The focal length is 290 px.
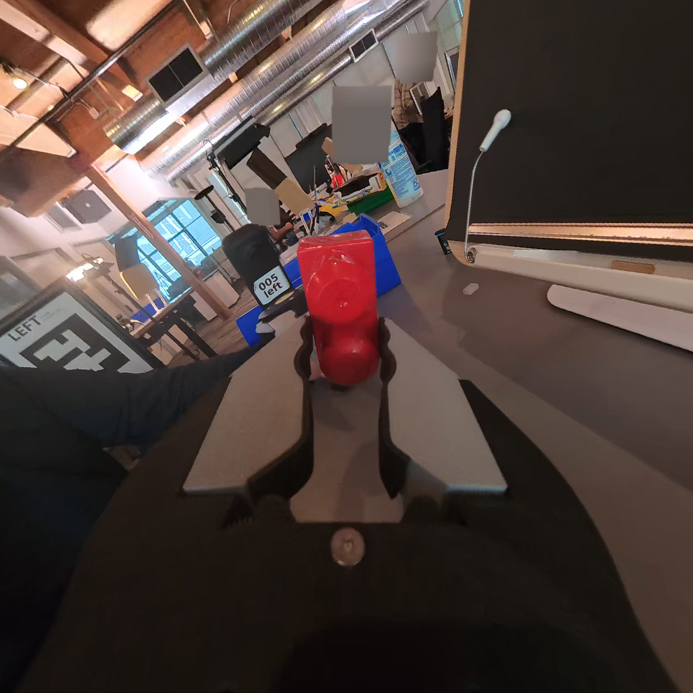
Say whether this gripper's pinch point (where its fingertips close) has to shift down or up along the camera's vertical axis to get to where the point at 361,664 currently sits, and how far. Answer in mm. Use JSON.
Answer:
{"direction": "down", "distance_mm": 56}

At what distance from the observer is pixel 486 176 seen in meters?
0.221

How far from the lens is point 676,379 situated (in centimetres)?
17.2

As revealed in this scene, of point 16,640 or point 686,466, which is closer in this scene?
point 686,466

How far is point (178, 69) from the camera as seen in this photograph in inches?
132.72

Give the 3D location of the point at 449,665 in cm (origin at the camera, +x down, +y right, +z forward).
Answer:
(4.2, 1.4, 3.8)

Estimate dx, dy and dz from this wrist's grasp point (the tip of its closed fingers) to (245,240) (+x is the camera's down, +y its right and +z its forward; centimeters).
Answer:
(-9.1, -10.1, 13.8)

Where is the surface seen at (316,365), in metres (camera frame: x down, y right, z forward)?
(0.022, -0.035, 0.341)

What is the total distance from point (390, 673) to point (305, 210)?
7.057 ft

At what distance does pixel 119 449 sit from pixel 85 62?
445.3 centimetres

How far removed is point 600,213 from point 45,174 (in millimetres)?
6282

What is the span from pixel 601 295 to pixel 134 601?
1.067 ft

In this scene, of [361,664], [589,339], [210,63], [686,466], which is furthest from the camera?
[210,63]

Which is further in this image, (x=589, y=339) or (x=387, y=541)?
(x=589, y=339)

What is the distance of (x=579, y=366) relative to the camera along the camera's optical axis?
0.693ft

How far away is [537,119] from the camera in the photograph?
0.577 feet

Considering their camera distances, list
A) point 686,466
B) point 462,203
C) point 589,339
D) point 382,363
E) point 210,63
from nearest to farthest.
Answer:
point 382,363 < point 686,466 < point 589,339 < point 462,203 < point 210,63

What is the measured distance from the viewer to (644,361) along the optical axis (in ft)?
0.621

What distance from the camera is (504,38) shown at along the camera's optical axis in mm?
192

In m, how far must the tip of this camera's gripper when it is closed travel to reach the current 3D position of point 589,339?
0.200

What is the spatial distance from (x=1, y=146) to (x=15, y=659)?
18.698 feet

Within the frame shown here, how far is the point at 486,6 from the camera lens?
0.668 ft

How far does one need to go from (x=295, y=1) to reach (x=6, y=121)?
351.3 cm

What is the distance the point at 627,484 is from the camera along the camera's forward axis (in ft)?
0.489

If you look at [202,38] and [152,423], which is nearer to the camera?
[152,423]

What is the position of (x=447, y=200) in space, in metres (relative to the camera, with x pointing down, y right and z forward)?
(-0.139, 0.096, 0.277)

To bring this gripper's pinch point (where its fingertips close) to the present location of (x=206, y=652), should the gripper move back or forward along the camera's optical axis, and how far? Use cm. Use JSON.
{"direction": "back", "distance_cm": 11.4}
